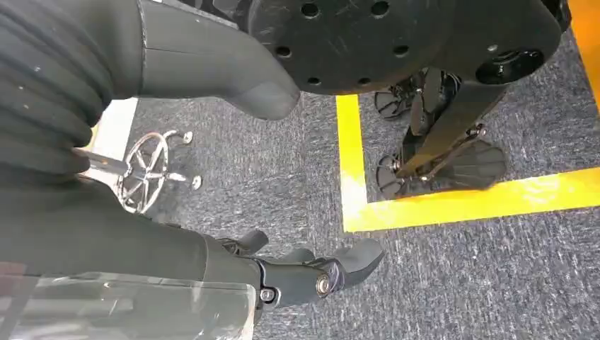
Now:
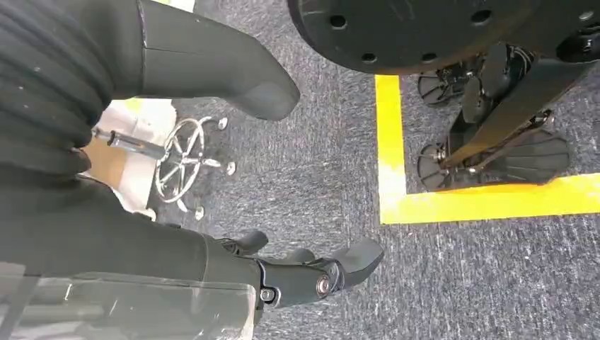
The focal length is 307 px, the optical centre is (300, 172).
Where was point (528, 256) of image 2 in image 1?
[475, 255]
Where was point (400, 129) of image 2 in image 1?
[359, 142]
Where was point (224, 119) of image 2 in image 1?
[189, 133]
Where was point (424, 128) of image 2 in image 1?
[381, 140]
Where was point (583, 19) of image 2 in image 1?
[491, 50]
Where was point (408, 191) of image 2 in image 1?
[369, 200]
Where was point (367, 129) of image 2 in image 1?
[329, 141]
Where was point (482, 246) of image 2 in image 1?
[435, 248]
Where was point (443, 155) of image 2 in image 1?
[397, 165]
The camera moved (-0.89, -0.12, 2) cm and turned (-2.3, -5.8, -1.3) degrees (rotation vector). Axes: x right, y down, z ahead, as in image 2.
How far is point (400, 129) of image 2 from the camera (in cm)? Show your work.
In image 1: (359, 142)
Lens distortion: small
With the camera's turn undone = (359, 142) rotated by (2.3, 5.8, 1.3) degrees = (393, 130)
Parallax in x = 393 - 400 = -7 px, too small to triangulate
Depth ≈ 68.3 cm
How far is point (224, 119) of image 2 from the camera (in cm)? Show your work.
In image 1: (189, 133)
Lens distortion: small
With the camera's turn undone = (189, 133) rotated by (2.3, 5.8, 1.3) degrees = (223, 120)
Parallax in x = 223 - 224 = -1 px, too small to triangulate
Depth ≈ 110.7 cm
